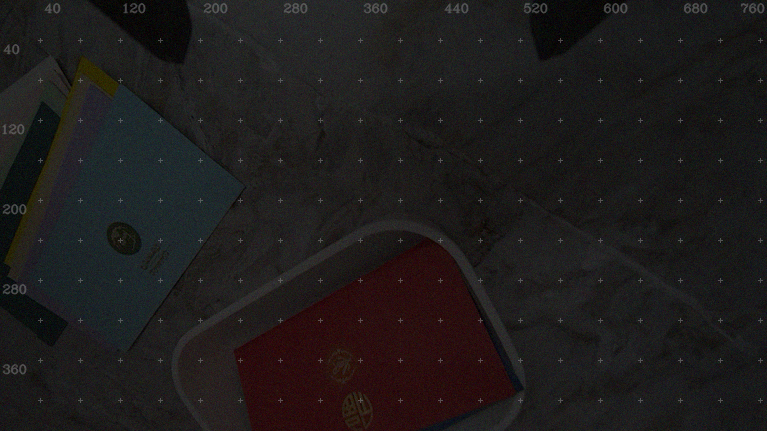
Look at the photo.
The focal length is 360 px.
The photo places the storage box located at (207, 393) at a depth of 295 millimeters.
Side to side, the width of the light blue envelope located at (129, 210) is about 118 millimeters.
